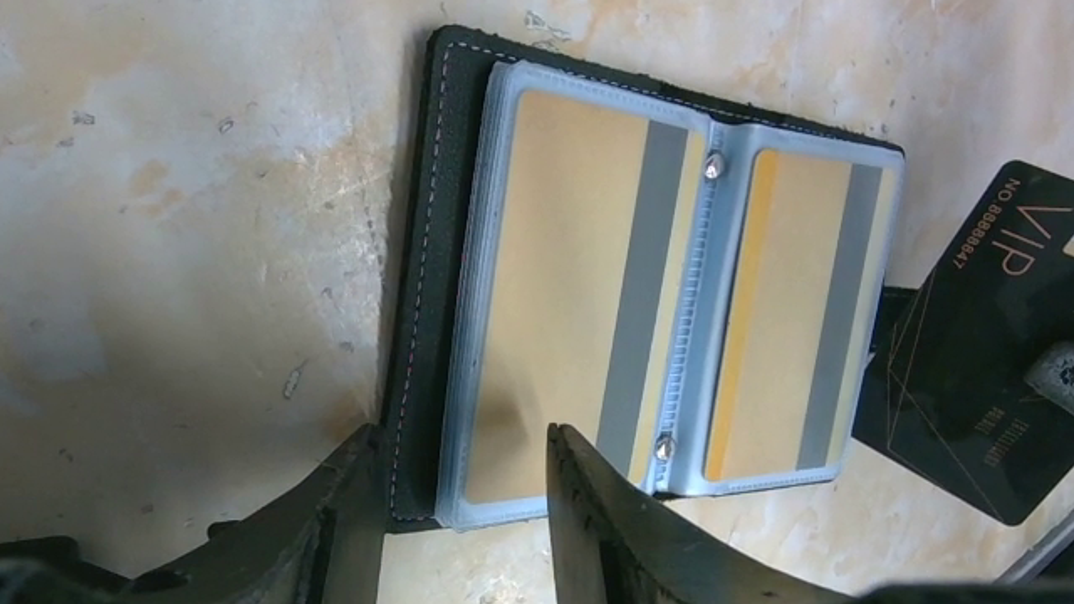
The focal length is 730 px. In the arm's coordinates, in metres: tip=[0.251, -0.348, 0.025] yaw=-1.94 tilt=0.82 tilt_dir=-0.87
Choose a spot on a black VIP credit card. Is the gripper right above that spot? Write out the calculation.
Black VIP credit card: at (1047, 274)
Spot straight below the gripper: (463, 442)
Gap right in the image ≈ 0.150 m
Gap up in the image ≈ 0.032 m
Image right, in the arm's axes = (cos(yaw), sin(yaw)) = (cos(-1.94), sin(-1.94)) = (-0.361, -0.933)
Image up, in the arm's axes = (-sin(yaw), cos(yaw)) = (0.933, -0.361)
Move = gap right × image right + gap up × image up = 0.150 × (-0.361, -0.933) + 0.032 × (0.933, -0.361) = (-0.024, -0.152) m
Goal = tip + move = (0.251, -0.348) + (-0.024, -0.152) = (0.227, -0.500) m
Distance to move = √((-0.024)² + (-0.152)²) = 0.154 m
Lined up (within 0.02 m)? 0.154 ≥ 0.02, so no
